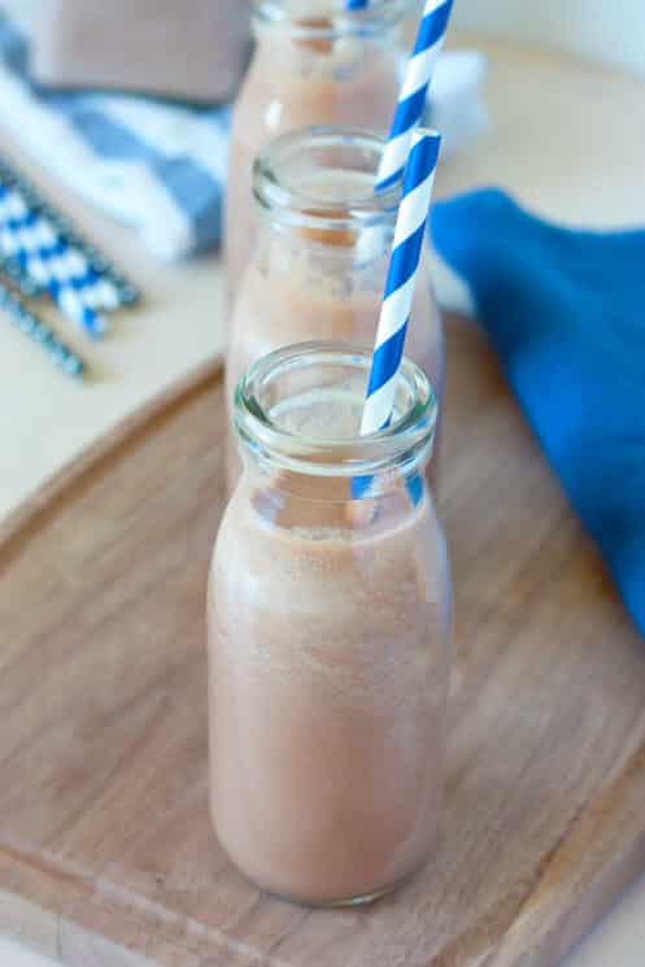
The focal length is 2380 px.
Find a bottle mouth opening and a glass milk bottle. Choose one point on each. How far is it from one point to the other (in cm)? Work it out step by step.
Bottle mouth opening: pixel (328, 412), depth ≈ 59.8 cm
Glass milk bottle: pixel (328, 635), depth ≈ 57.6 cm
Offset across the image ≈ 5.5 cm
Depth offset = 59.8 - 57.6 = 2.2 cm
Distance = √(offset across the image² + depth offset²) = √(5.5² + 2.2²) = 5.9 cm
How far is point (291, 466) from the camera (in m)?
0.56
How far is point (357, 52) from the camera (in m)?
0.76
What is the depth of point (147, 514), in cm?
76.7
